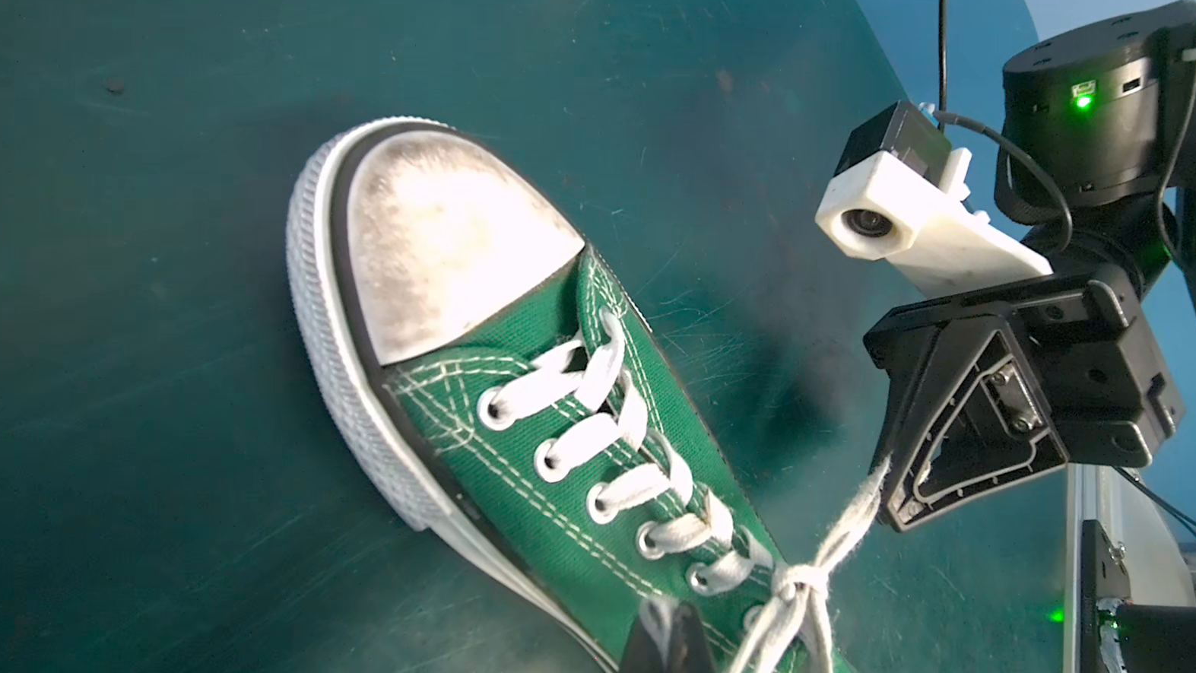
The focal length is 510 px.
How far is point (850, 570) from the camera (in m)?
0.236
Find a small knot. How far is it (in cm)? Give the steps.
Position in the image: (790, 576)
Endpoints: (771, 584), (828, 581)
Size in pixels = sqrt((828 - 771)^2 + (584 - 581)^2) = 57 px
True size ≈ 1.4 cm
Distance = focal length * true size / size in pixels = 510 * 1.4 / 57 = 12.5 cm
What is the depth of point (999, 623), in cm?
30.7
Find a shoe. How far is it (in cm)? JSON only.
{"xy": [516, 417], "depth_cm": 11.8}
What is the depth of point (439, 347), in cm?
11.2
